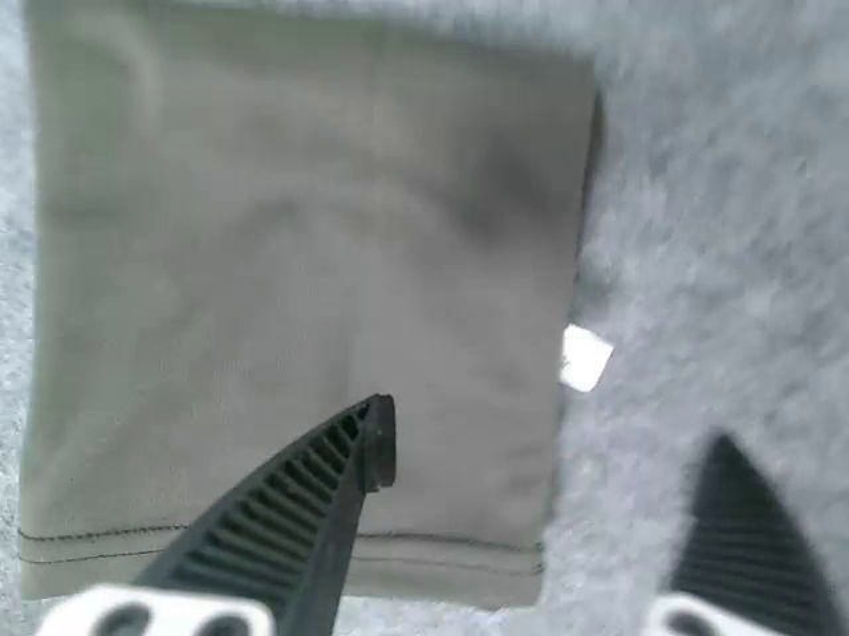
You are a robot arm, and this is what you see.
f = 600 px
**Can you estimate how wide the small white tag actually is?
A: 1.4 cm
B: 2.8 cm**
A

**What distance separates the olive shirt from the camera?
A: 18.8 cm
B: 39.5 cm**
A

